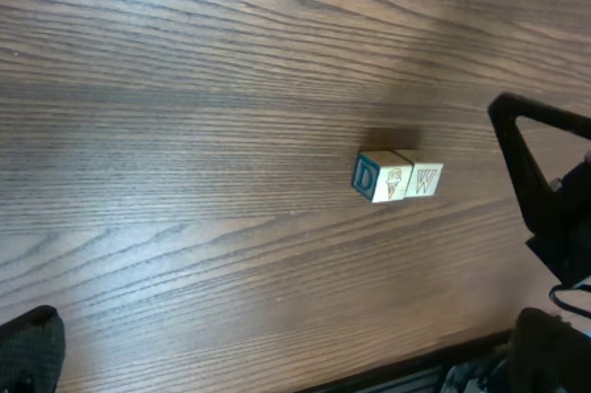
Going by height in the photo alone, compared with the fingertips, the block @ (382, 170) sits higher.
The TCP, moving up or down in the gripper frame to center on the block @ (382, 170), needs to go 0.056 m down.
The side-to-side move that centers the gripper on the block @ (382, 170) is 0.073 m right.
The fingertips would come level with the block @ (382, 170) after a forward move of 0.207 m.
